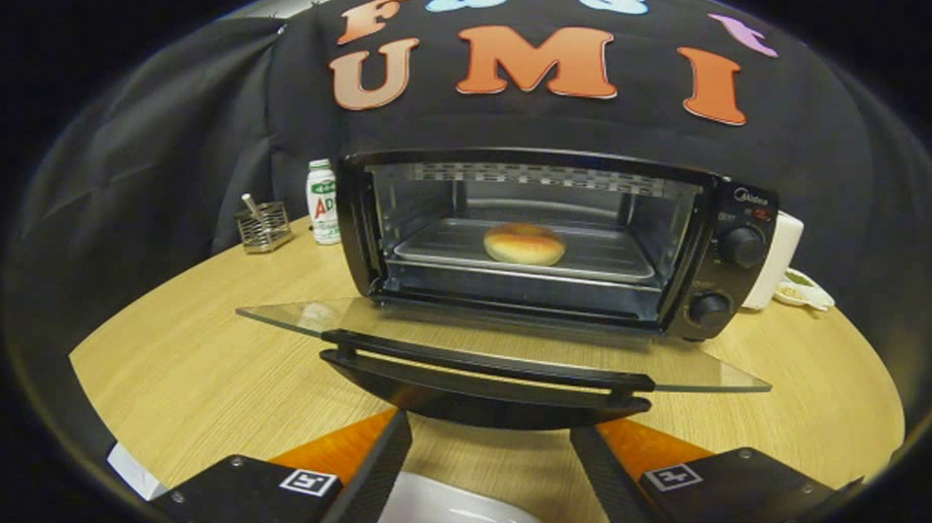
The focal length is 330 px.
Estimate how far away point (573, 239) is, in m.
0.367
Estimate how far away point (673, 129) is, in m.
0.581
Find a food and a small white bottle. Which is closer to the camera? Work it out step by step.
Food: pixel (523, 243), depth ≈ 30.7 cm
Small white bottle: pixel (319, 167), depth ≈ 51.9 cm
Compare the depths: 30.7 < 51.9
Closer: food
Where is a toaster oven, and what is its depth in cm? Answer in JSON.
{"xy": [663, 226], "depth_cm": 27.5}
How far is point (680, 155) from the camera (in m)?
0.611
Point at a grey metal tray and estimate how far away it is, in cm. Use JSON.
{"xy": [604, 256], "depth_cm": 31.9}
